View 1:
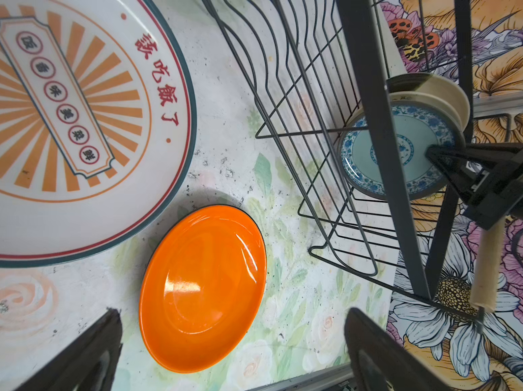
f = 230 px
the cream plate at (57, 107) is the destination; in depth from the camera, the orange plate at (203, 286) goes closer
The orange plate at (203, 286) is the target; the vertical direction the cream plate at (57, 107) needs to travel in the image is down.
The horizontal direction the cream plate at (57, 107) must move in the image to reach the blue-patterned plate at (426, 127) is right.
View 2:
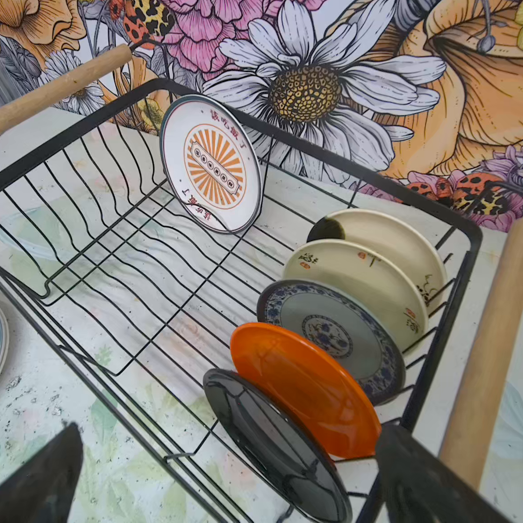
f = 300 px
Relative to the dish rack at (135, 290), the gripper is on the right.
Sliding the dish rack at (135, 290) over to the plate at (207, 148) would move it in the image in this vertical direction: up.
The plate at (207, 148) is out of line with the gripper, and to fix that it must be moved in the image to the right.
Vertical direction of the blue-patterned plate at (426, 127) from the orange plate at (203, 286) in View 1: up
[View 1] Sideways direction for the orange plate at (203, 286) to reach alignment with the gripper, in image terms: right.
